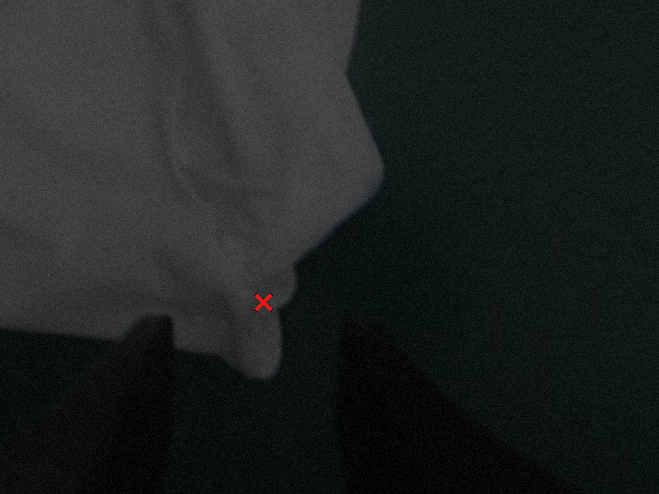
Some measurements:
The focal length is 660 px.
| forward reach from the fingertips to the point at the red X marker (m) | 0.117 |
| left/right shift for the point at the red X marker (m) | 0.004 to the right |
